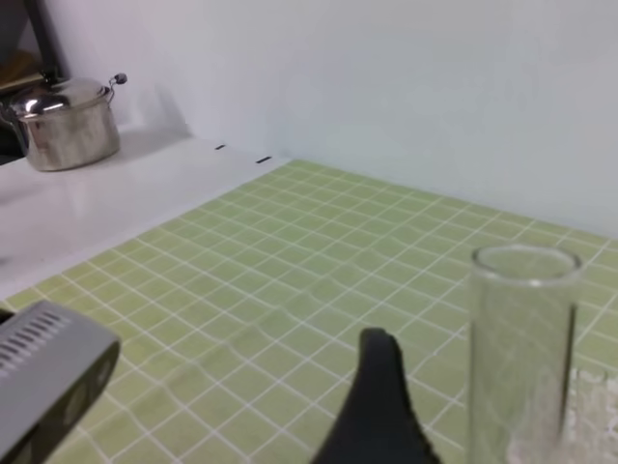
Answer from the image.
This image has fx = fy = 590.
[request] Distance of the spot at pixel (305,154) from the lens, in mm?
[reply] roughly 1041 millimetres
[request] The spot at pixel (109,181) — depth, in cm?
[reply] roughly 109.9 centimetres
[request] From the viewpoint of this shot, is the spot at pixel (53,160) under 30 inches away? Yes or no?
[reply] no
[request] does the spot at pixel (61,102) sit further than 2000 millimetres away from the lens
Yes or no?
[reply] no
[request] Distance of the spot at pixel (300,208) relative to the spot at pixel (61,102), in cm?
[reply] roughly 59.6 centimetres
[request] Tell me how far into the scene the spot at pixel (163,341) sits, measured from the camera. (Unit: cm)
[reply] roughly 63.5 centimetres
